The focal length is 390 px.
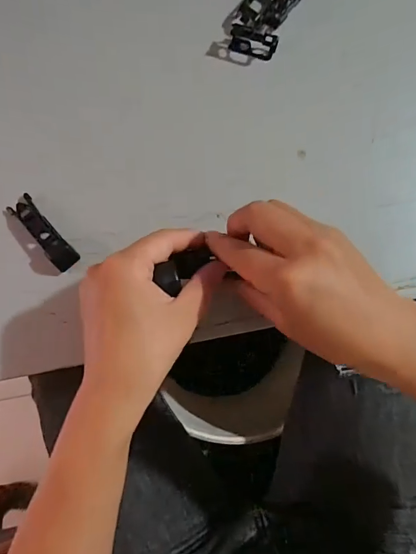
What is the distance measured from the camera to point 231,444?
0.47 m

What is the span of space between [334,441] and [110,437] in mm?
276

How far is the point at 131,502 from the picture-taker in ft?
1.28

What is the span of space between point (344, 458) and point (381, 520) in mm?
61

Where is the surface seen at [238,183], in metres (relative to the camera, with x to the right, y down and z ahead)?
(0.028, -0.084, 0.348)

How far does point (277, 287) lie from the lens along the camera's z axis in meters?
0.21

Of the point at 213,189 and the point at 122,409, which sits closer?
the point at 122,409

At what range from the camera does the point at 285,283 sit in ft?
0.68

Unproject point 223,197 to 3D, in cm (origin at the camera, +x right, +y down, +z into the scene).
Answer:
(1.4, -7.1, 34.6)

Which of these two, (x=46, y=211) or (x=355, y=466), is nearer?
(x=46, y=211)

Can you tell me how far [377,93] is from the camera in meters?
0.71

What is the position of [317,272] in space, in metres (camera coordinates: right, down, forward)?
(0.058, -0.003, 0.205)

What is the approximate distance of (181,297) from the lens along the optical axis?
0.771ft

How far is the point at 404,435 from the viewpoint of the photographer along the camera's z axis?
15.22 inches

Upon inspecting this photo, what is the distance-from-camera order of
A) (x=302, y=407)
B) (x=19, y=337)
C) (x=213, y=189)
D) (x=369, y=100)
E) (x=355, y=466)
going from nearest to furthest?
(x=19, y=337)
(x=213, y=189)
(x=355, y=466)
(x=302, y=407)
(x=369, y=100)

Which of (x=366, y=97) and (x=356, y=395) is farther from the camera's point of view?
(x=366, y=97)

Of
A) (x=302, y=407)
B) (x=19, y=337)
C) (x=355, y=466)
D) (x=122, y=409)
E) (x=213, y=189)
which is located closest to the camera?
(x=122, y=409)

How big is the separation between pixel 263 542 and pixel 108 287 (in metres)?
0.32

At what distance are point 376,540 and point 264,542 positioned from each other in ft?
0.35

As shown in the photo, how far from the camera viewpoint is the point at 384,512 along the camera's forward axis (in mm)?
375

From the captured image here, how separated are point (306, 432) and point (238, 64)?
37.0 centimetres

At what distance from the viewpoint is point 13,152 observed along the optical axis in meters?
0.32
